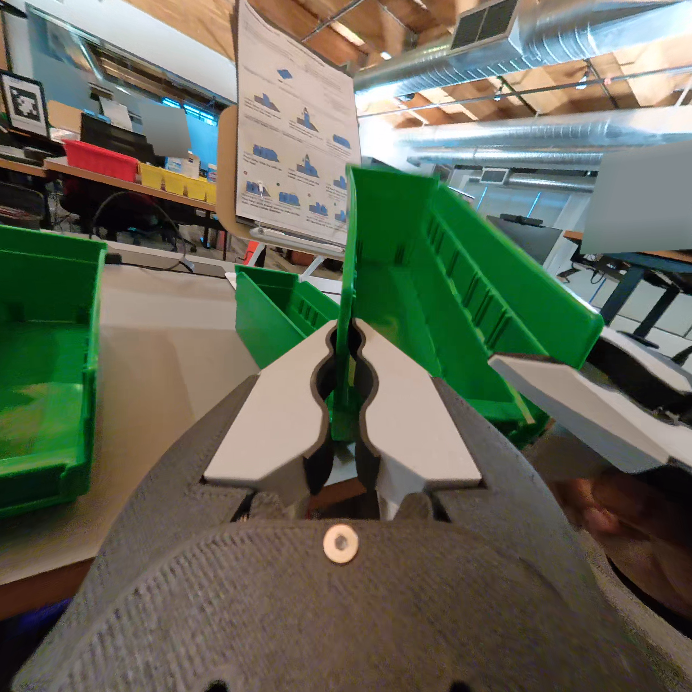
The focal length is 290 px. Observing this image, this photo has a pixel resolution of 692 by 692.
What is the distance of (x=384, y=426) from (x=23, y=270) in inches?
17.21

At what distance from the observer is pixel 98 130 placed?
6.502ft

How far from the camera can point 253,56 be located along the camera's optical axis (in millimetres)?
562

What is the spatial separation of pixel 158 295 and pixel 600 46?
3554 mm

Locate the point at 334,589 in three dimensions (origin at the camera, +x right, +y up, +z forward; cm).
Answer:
(-0.2, -3.8, 4.5)

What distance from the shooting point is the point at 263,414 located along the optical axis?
80 millimetres

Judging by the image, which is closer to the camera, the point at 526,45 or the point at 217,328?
the point at 217,328

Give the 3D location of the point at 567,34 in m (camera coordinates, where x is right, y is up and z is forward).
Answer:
(1.678, 2.365, 2.203)

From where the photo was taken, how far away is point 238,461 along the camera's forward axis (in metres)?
0.068

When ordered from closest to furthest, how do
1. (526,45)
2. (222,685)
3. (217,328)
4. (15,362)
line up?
(222,685) < (15,362) < (217,328) < (526,45)

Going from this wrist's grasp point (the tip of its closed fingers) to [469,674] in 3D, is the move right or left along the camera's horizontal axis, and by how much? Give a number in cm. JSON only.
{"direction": "right", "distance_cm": 1.6}

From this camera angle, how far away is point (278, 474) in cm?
6.5

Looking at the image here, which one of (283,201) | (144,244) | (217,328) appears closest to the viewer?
(217,328)

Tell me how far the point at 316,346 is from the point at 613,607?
92 millimetres

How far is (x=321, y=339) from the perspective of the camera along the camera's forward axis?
4.44 inches

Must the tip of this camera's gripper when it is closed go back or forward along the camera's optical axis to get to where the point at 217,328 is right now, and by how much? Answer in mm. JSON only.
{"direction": "forward", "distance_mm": 303}

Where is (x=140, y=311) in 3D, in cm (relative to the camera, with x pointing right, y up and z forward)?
(-30.5, 5.1, 42.9)

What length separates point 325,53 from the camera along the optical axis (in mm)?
4695

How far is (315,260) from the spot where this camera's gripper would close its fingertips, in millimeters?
599

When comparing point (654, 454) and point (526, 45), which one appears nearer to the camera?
point (654, 454)

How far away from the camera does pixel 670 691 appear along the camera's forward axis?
2.783ft

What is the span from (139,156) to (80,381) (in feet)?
8.135

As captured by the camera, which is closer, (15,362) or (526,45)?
(15,362)

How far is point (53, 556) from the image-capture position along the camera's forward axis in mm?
160

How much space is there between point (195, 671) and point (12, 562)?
0.208m

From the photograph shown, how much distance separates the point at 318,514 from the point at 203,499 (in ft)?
0.899

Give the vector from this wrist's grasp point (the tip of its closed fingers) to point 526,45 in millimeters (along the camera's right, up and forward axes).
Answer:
(1521, 2517, 2291)
